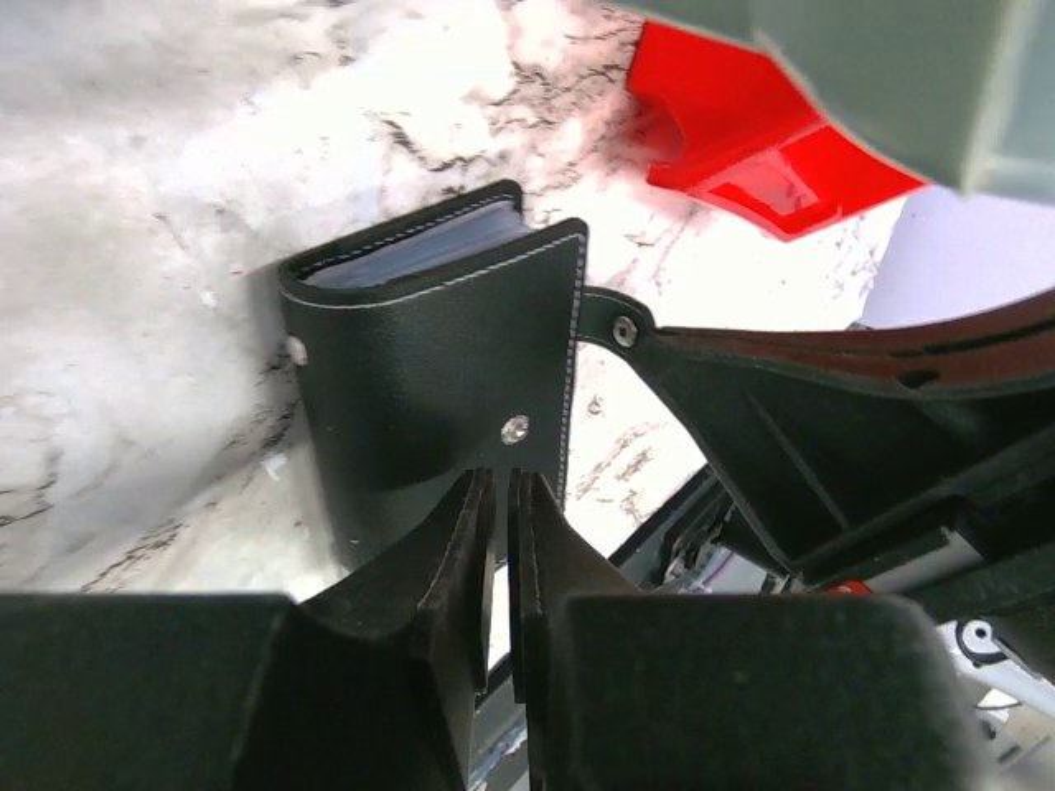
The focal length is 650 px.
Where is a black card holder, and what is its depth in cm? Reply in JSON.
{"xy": [437, 369], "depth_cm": 14.3}
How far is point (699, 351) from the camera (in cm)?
18.9
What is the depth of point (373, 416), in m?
0.140
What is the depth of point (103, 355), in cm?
11.1
